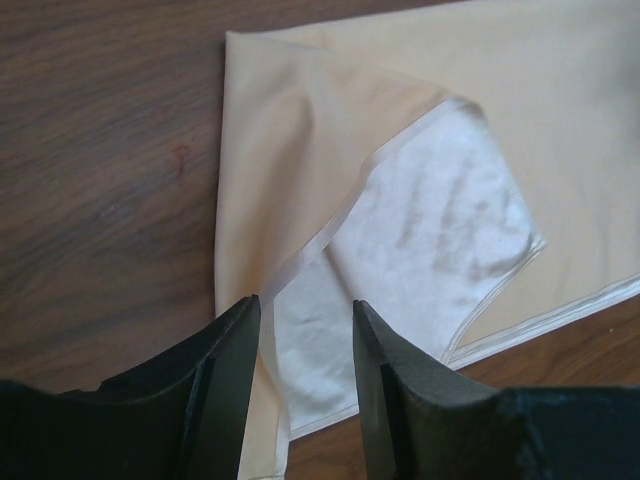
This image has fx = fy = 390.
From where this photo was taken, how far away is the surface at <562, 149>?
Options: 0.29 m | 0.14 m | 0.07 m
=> 0.29 m
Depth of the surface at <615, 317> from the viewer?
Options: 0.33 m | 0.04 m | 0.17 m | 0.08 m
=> 0.33 m
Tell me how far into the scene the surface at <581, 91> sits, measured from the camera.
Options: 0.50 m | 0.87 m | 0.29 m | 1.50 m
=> 0.29 m
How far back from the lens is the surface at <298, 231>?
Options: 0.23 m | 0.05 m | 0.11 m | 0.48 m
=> 0.23 m
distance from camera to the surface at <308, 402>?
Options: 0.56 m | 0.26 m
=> 0.26 m
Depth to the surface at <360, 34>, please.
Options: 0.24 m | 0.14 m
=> 0.24 m
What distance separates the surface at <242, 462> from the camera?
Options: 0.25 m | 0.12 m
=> 0.25 m
